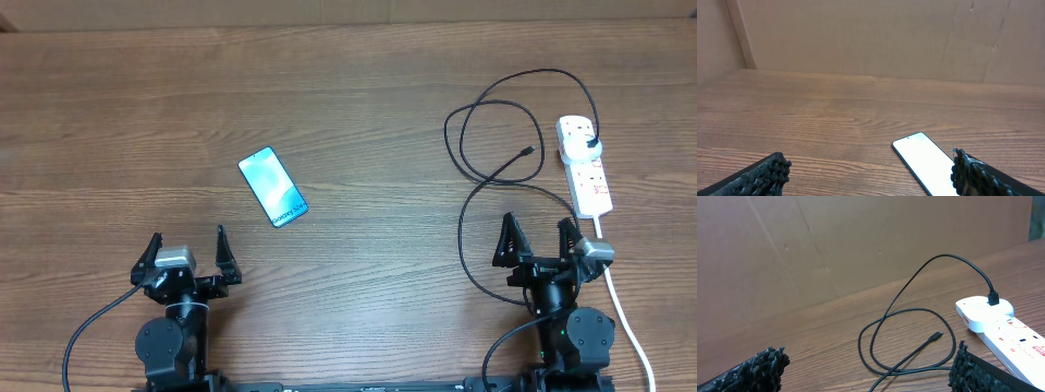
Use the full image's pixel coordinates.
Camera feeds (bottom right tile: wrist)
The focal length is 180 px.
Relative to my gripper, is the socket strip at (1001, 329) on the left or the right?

right

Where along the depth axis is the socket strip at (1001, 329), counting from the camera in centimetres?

27.4

